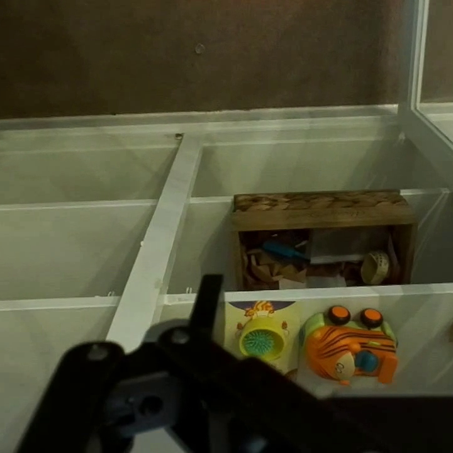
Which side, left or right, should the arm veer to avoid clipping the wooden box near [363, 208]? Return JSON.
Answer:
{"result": "left"}
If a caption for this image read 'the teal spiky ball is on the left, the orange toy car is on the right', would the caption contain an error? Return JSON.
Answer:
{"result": "no"}
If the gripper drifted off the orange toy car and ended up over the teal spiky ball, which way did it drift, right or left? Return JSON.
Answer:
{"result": "left"}
